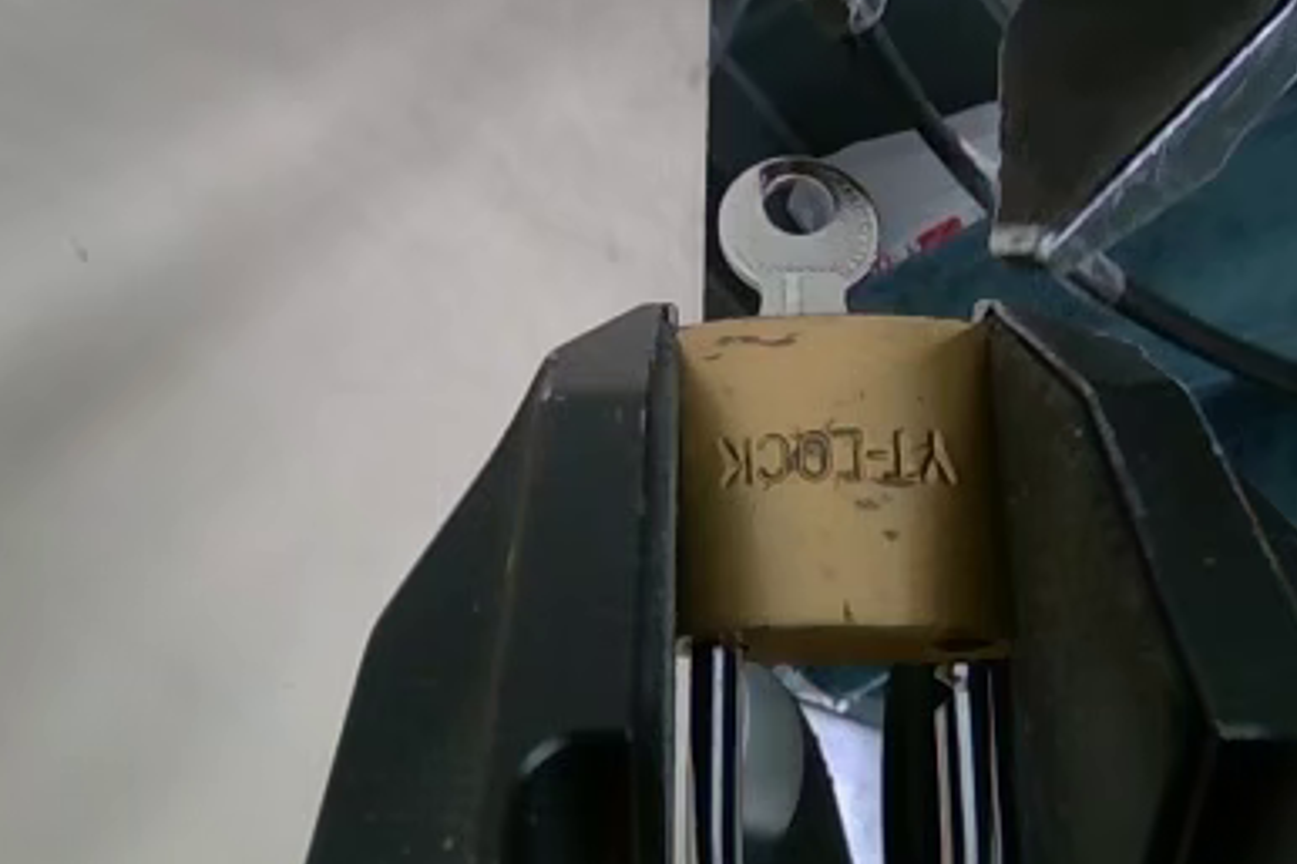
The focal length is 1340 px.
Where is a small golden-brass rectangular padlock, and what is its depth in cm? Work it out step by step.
Location: (834, 532)
Edges: (841, 317), (841, 660)
Size in the image = 660 - 317 = 343 px
Real size ≈ 2.4 cm
Depth = focal length × real size / size in the image = 1340 × 2.4 / 343 = 9.4 cm
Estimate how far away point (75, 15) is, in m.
0.228
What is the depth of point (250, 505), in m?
0.212
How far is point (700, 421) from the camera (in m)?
0.096
